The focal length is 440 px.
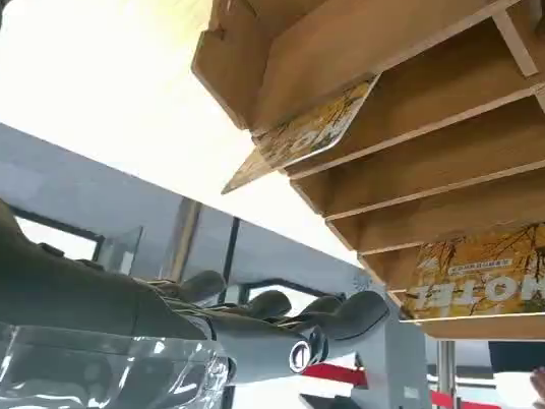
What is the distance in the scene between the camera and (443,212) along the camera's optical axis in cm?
18.2

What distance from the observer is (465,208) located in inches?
6.91

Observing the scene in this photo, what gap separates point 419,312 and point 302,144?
7.9cm

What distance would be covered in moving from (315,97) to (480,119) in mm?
61

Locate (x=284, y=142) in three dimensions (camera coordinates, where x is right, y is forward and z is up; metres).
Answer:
(0.004, 0.146, 0.020)

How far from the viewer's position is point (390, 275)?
21.3 centimetres

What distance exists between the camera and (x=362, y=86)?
0.137 meters

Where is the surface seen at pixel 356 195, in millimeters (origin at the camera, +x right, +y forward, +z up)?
(36, 187, 4)

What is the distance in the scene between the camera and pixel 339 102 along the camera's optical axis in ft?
0.459

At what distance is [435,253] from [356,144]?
56 millimetres

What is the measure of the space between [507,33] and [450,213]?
0.083 metres

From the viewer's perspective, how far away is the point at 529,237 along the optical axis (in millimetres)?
150

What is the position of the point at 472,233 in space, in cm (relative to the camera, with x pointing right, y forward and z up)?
(7.8, 17.0, -1.1)

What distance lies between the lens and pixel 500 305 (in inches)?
5.47

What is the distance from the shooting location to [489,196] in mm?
170

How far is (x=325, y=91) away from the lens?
0.489ft
